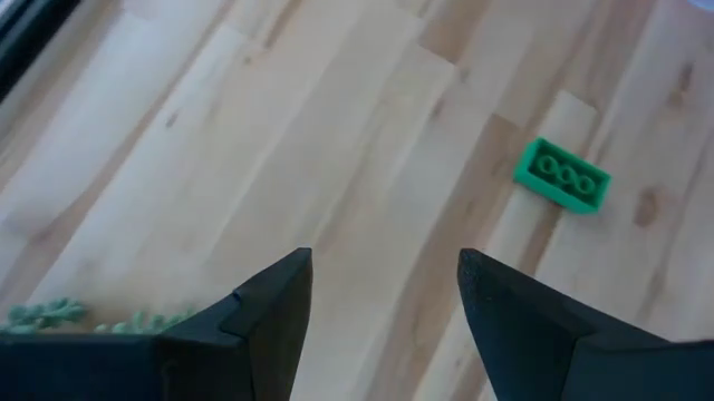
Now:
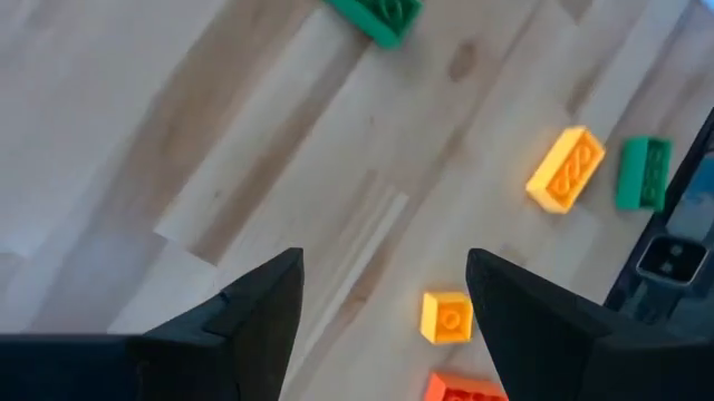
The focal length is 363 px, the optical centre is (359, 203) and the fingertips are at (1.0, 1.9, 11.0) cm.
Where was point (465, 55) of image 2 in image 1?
[648, 203]
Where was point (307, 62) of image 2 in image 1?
[514, 237]
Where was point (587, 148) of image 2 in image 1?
out of view
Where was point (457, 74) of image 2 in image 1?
[644, 220]
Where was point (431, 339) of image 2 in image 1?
out of view
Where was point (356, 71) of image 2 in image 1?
[555, 235]
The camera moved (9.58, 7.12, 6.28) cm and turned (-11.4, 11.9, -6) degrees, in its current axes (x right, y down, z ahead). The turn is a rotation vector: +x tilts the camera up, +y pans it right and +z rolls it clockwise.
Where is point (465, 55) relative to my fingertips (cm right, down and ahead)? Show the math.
Same point in image 1: (648, 203)
Lens distortion: small
Without the rotation = (648, 203) rotated by (11.4, -11.9, 6) degrees = (546, 158)
Parallax in y = 158 - 55 = 103 px
Pixels from centre = 158 - 203 = -45 px
Depth = (focal length * move down - pixels from centre * move ahead) / parallax = (363 * 7.12 - (-45) * 6.28) / 103 = (2584.56 - (-282.6)) / 103 = 2867.16 / 103 = 27.8 cm
Right of the camera ≈ 8.2 cm
Down from the camera ≈ -11.5 cm
Offset = (right, down, depth) - fingertips = (8.2, -11.5, 27.8) - (1.0, 1.9, 11.0) = (7.2, -13.4, 16.8) cm
Would the fingertips close on that exact spot? no
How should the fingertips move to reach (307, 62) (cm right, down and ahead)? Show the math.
Same point in image 1: (514, 237)
Lens distortion: small
Without the rotation = (514, 237) rotated by (11.4, -11.9, 6) degrees = (430, 176)
Parallax in x = 430 - 307 = 123 px
Pixels from centre = 430 - 359 = 71 px
Depth = (focal length * move right - pixels from centre * move ahead) / parallax = (363 * 9.58 - 71 * 6.28) / 123 = (3477.54 - 445.88) / 123 = 3031.66 / 123 = 24.6 cm
Right of the camera = (x - centre x) * depth / focal length = (307 - 359) * 24.6 / 363 = -3.5 cm
Down from the camera = (y - centre y) * depth / focal length = (62 - 203) * 24.6 / 363 = -9.6 cm
Offset = (right, down, depth) - fingertips = (-3.5, -9.6, 24.6) - (1.0, 1.9, 11.0) = (-4.5, -11.5, 13.6) cm
Would the fingertips close on that exact spot? no
